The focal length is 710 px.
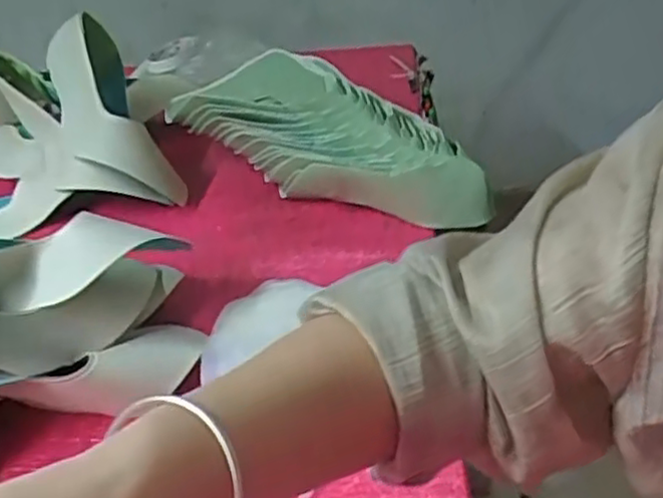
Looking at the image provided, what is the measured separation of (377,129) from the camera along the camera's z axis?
0.695 metres

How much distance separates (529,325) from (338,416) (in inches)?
3.42

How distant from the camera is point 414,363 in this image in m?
0.290

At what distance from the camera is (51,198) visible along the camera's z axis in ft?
2.662

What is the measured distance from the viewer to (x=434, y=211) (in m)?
0.692

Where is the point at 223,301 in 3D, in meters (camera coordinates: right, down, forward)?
(-0.098, 0.047, 0.637)

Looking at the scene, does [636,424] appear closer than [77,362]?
Yes

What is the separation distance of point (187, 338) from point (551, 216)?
0.354m

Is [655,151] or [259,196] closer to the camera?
[655,151]

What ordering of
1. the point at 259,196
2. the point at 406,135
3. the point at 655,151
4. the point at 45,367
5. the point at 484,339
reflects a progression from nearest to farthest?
the point at 655,151
the point at 484,339
the point at 45,367
the point at 406,135
the point at 259,196

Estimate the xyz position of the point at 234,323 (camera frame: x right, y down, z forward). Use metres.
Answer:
(-0.080, 0.061, 0.580)

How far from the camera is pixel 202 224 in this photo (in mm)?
770

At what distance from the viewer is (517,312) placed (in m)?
0.292

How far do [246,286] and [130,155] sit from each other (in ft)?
0.719

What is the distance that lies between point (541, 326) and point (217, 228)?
514 millimetres

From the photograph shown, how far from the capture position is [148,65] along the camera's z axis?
3.492 feet

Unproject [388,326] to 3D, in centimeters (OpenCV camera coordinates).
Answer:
(2.4, 3.3, 29.6)

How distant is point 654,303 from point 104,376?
381 millimetres

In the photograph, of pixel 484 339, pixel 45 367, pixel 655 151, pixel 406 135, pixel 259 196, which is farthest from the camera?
pixel 259 196

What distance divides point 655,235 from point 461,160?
41.3 centimetres

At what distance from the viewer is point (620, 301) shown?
0.270 metres

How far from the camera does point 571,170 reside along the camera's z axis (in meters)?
0.328
